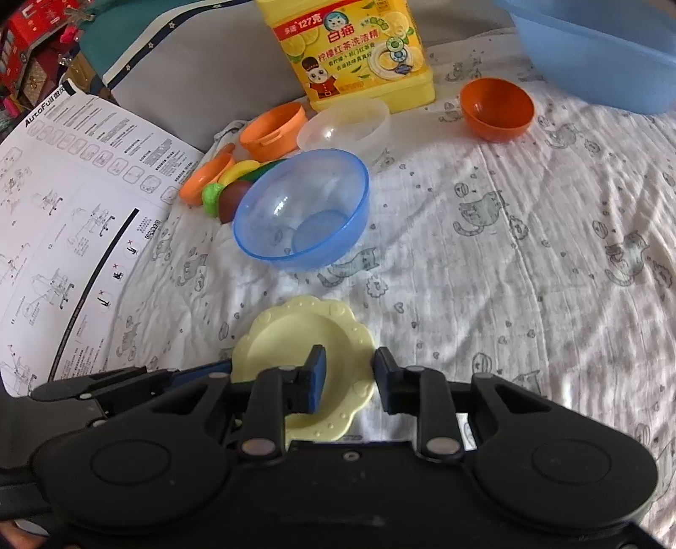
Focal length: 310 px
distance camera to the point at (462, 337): 16 centimetres
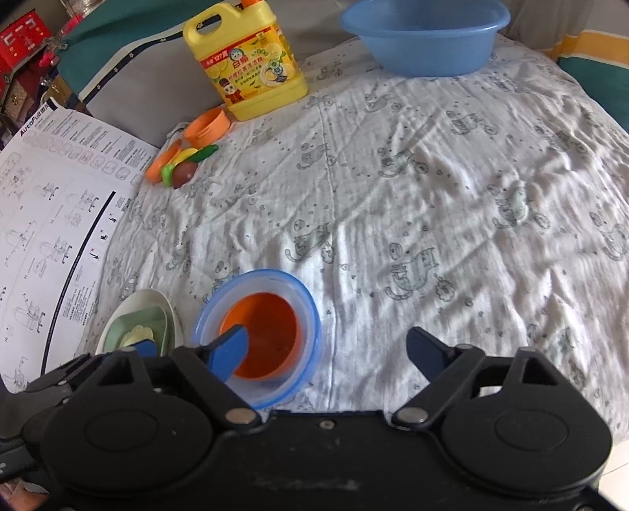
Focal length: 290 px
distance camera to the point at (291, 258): 26 centimetres
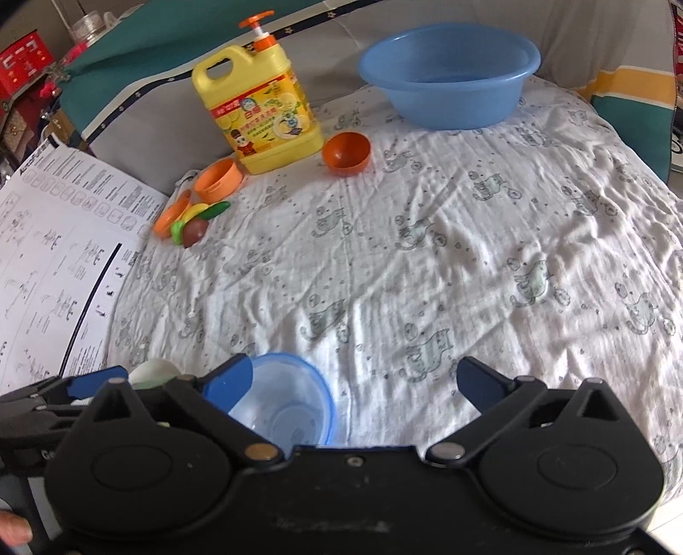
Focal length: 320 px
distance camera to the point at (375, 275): 30 centimetres
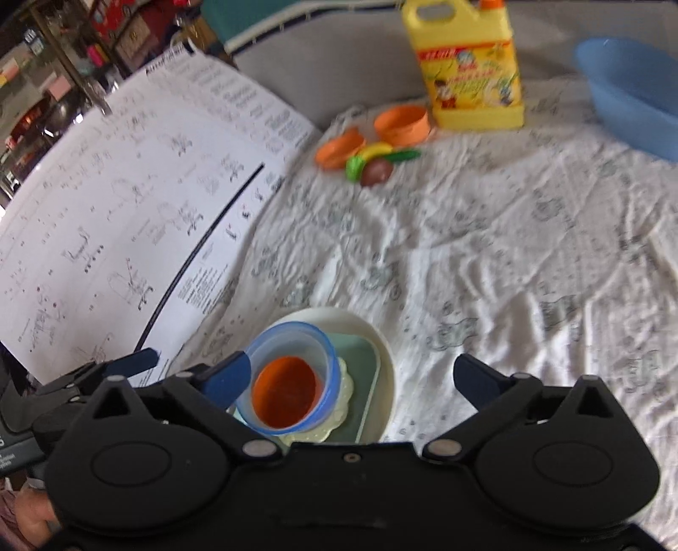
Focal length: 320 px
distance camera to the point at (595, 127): 32 centimetres
